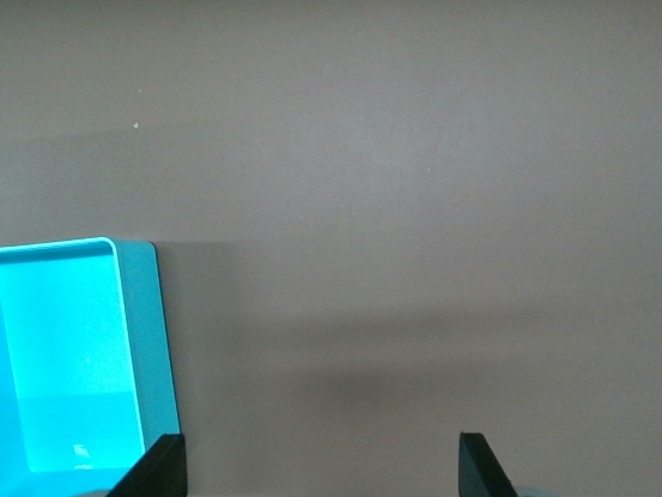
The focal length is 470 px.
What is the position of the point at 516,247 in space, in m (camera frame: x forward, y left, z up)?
(0.546, -0.223, 0.001)

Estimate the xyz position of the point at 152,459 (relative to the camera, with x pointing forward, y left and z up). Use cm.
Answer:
(13.1, 5.1, -6.0)

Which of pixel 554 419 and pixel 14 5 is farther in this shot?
pixel 14 5

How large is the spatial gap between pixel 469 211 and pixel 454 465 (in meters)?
0.323

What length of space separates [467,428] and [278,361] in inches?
10.03

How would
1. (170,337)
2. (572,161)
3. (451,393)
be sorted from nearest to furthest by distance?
(572,161) < (451,393) < (170,337)

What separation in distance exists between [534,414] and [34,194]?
2.279ft

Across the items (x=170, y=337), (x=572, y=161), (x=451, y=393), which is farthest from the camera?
(x=170, y=337)

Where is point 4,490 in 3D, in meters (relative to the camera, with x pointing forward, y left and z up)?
(0.598, 0.417, -0.309)

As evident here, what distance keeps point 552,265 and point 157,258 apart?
0.489 metres

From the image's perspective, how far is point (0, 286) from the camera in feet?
2.036

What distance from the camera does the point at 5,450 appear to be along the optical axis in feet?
1.985

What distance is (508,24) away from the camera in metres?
0.528

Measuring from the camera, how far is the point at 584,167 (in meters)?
0.530

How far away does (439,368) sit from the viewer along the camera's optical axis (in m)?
0.568

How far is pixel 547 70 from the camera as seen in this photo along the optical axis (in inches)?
20.75

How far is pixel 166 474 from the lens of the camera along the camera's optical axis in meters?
0.135

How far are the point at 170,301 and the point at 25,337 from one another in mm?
205

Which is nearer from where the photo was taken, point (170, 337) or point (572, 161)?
point (572, 161)

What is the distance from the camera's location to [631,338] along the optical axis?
0.538m

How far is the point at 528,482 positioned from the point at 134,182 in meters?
0.627

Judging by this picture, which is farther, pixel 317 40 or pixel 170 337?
pixel 170 337

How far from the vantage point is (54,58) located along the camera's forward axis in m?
0.594
